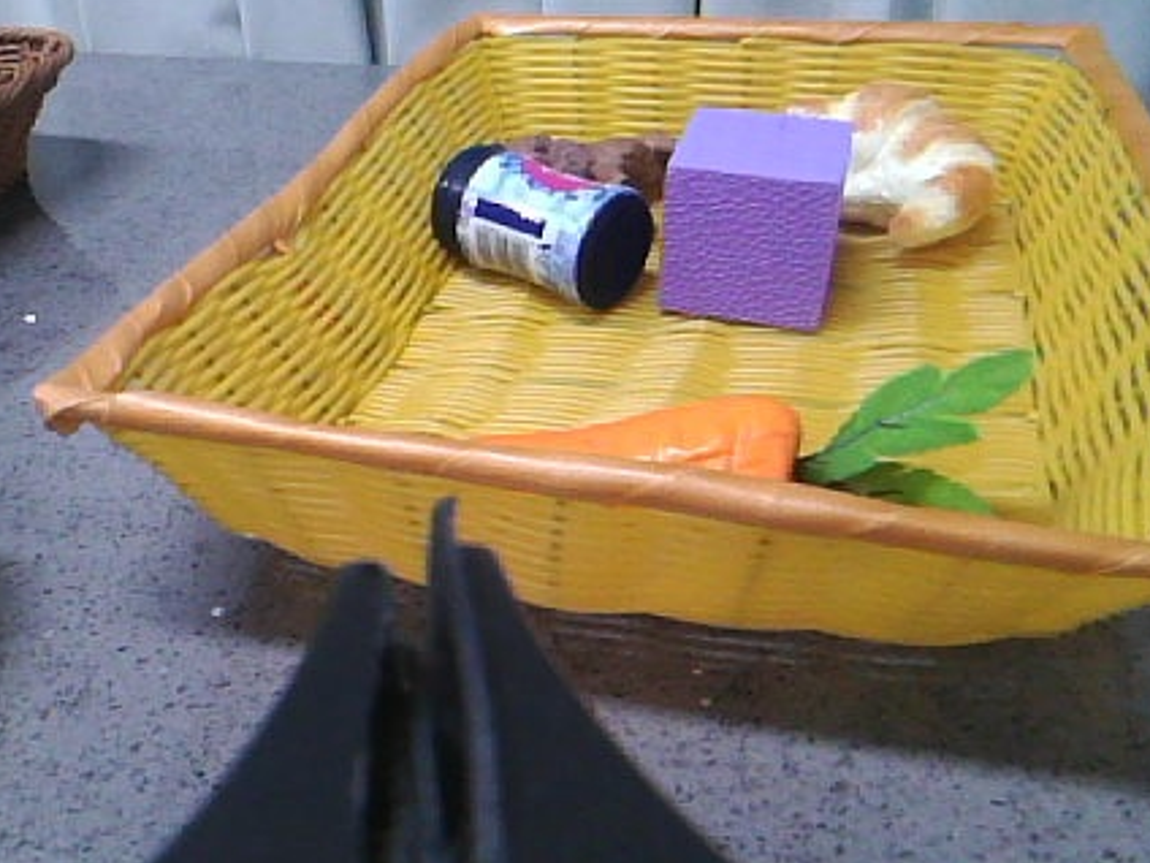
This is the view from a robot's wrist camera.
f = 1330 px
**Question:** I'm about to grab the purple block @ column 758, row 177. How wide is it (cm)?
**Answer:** Roughly 5.9 centimeters.

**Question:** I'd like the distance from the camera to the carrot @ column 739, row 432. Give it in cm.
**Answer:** Roughly 35.4 centimeters.

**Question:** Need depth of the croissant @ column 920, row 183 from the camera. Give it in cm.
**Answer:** Roughly 51.4 centimeters.

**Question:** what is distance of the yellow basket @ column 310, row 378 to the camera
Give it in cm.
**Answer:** Roughly 44.3 centimeters.

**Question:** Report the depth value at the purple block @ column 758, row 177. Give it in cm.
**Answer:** Roughly 46.4 centimeters.

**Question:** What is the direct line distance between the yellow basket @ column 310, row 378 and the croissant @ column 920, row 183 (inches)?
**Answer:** Roughly 9.9 inches.

